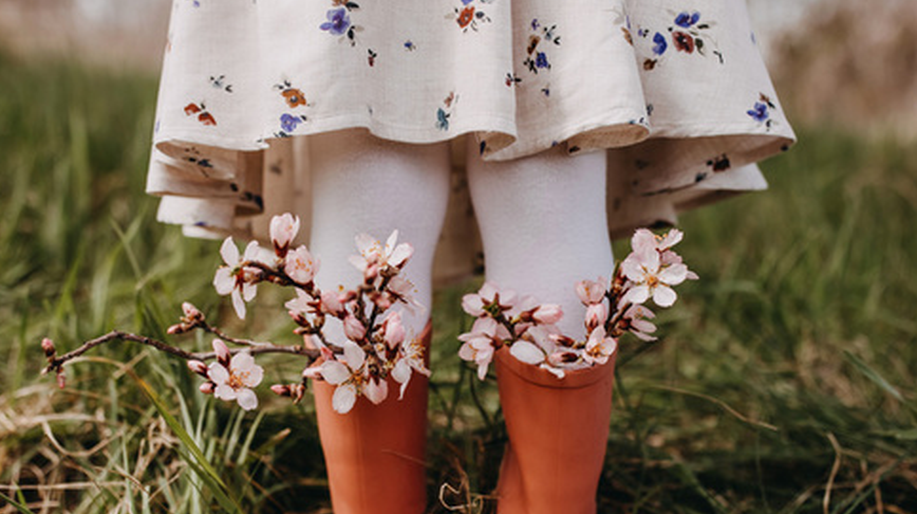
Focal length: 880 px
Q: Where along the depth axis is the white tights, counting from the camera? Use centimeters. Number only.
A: 58.7
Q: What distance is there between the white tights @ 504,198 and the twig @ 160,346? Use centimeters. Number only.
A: 24.1
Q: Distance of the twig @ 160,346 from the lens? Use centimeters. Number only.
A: 51.8
